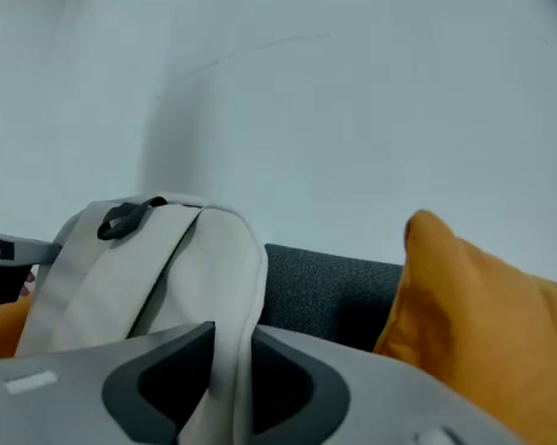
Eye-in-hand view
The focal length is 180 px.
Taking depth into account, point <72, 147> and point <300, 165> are 0.79 metres apart.
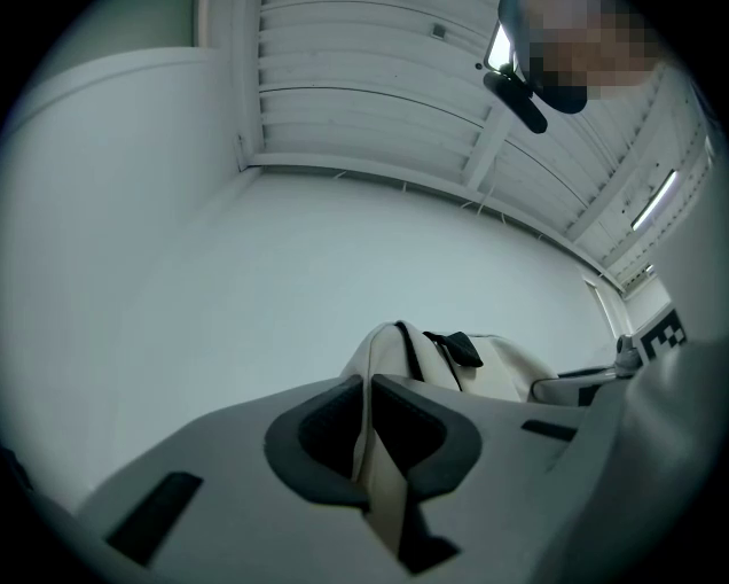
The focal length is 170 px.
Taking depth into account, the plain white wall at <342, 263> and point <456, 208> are 1.20 metres apart.
